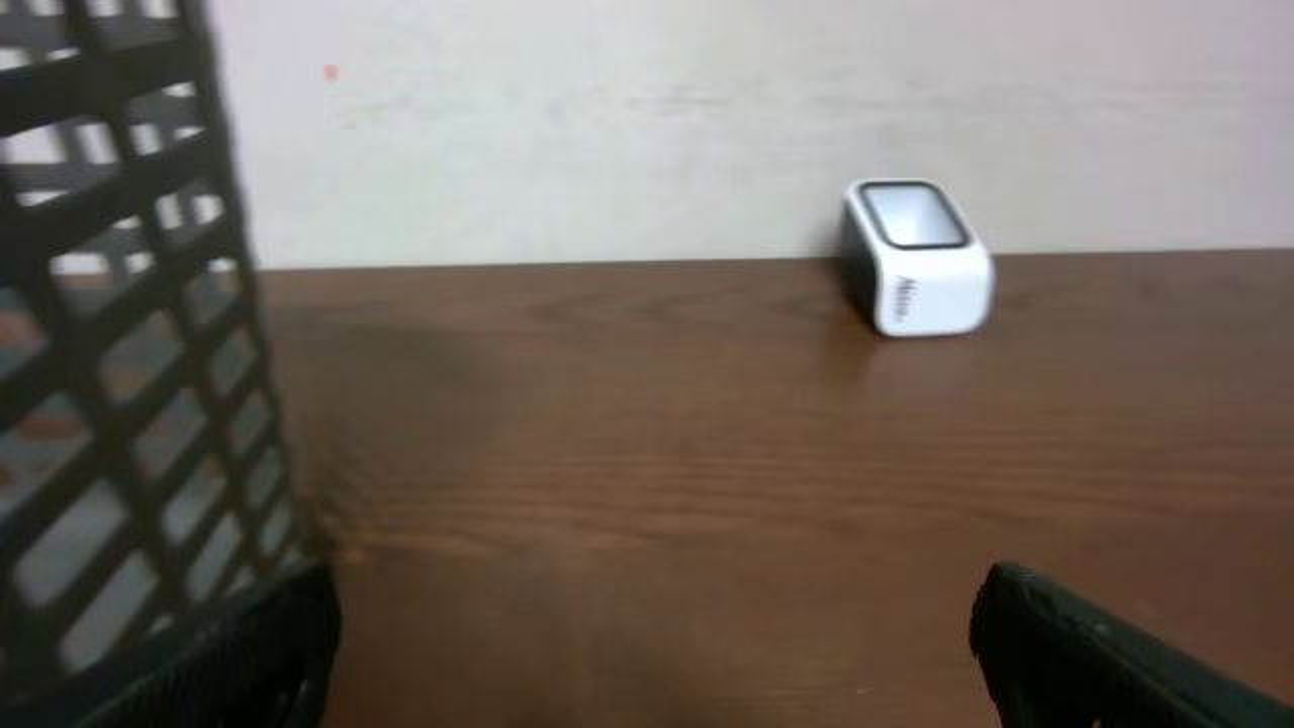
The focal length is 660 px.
gripper aperture needed for the white barcode scanner? A rough figure will do. Answer: About 106 mm.
Give me the range from the camera to the white barcode scanner. A rough figure will do. Answer: Around 473 mm.
